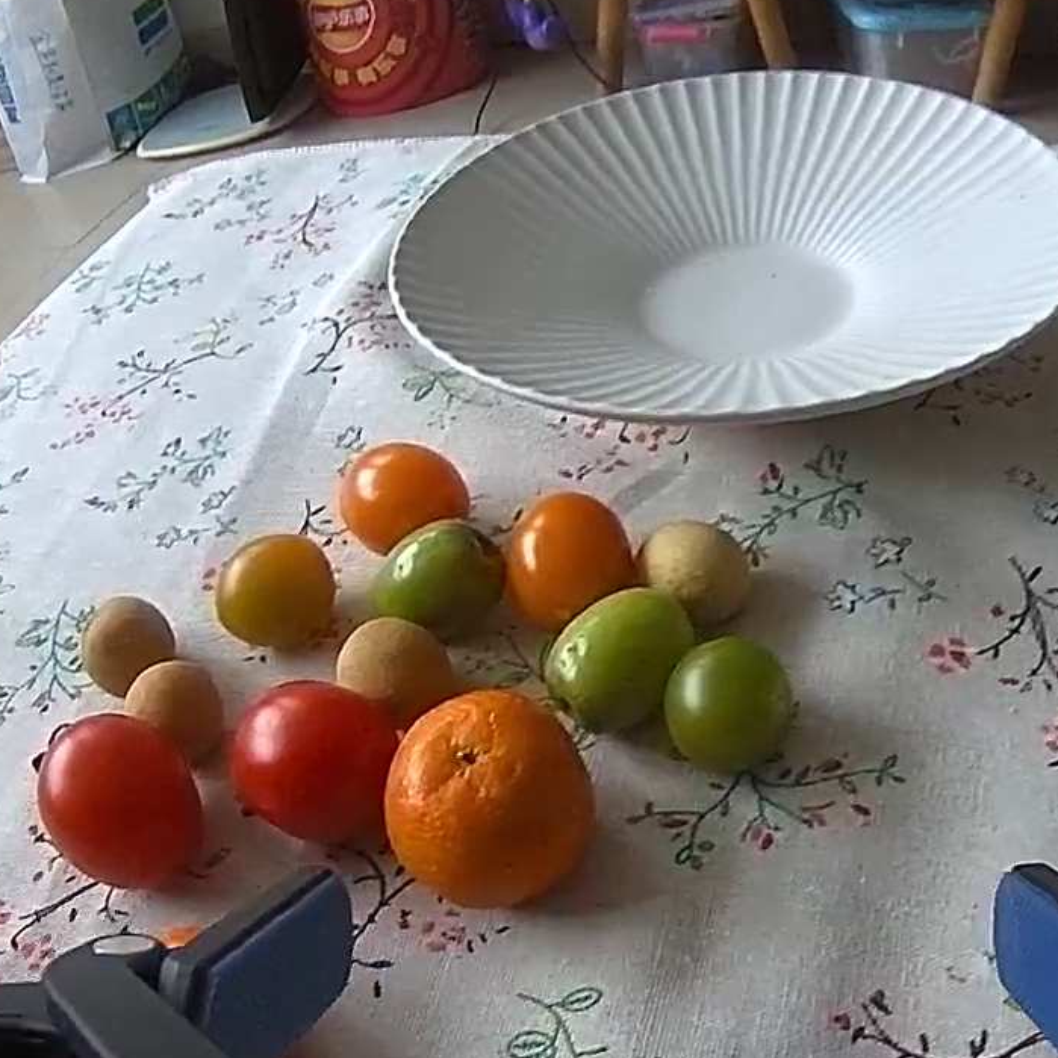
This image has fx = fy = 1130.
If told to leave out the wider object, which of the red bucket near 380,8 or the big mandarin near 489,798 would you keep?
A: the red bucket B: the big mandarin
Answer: B
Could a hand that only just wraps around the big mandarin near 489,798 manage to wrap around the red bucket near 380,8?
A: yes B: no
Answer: B
